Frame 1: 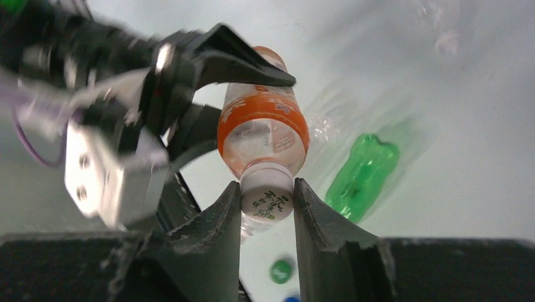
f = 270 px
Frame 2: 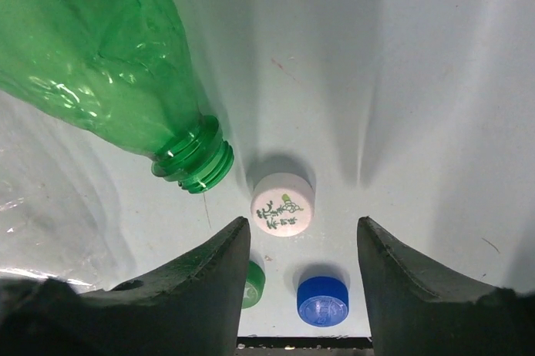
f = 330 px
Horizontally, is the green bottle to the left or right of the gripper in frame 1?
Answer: Right
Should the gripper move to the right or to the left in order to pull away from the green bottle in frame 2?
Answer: Right
